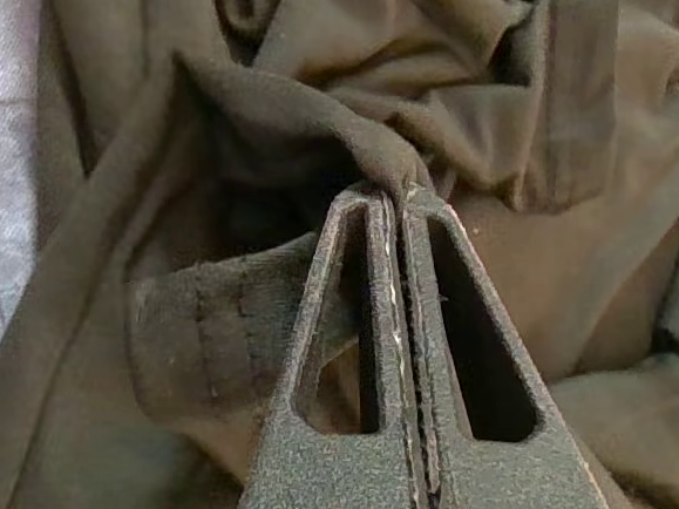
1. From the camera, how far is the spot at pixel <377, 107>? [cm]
Around 16.9 cm.
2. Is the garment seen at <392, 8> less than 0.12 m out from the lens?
No.
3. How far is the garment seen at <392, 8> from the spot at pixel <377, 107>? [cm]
Around 2.4 cm.
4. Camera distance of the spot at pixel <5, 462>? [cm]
Around 12.9 cm.
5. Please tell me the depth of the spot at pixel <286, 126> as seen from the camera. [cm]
Around 13.7 cm.
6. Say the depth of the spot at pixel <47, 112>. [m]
Around 0.148 m.
